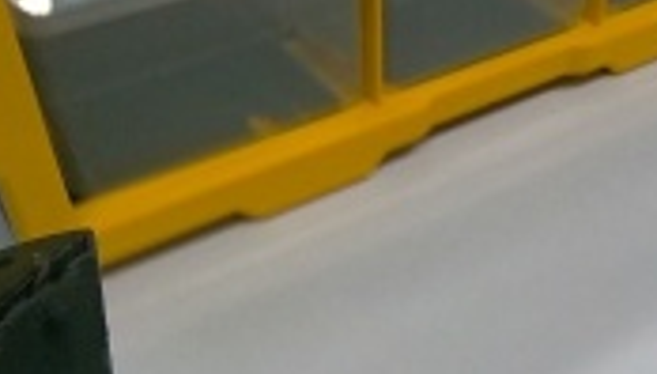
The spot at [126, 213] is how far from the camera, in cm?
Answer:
Its depth is about 28.0 cm.
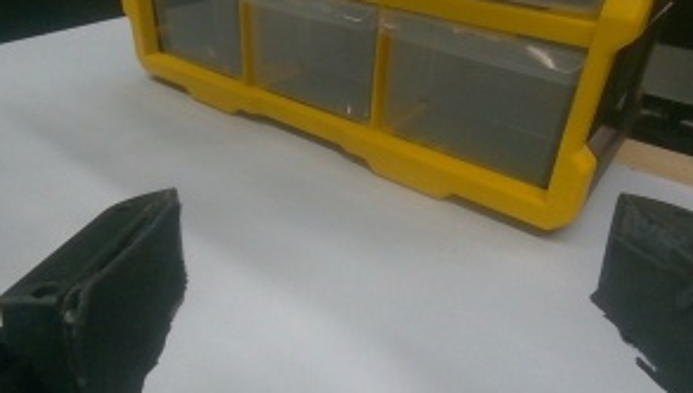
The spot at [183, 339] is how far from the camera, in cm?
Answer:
Its depth is about 22.7 cm.
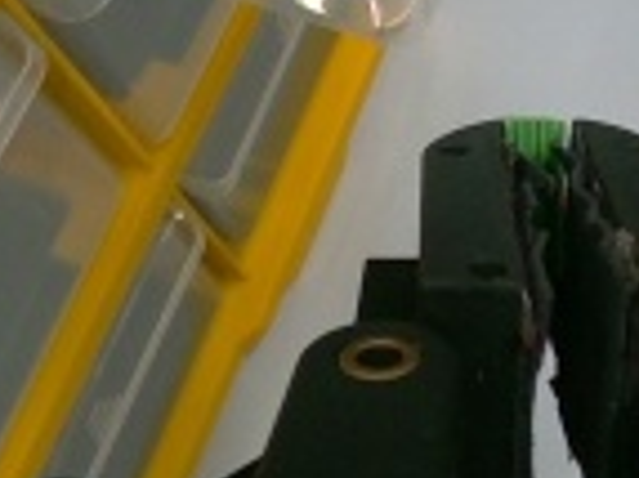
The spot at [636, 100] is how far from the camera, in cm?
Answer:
Its depth is about 37.0 cm.
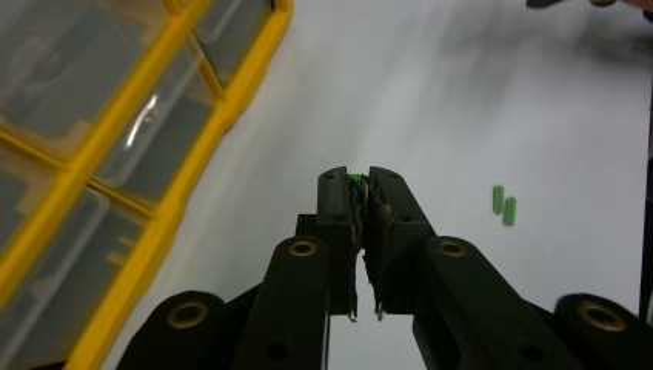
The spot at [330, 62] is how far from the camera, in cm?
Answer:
Its depth is about 35.4 cm.
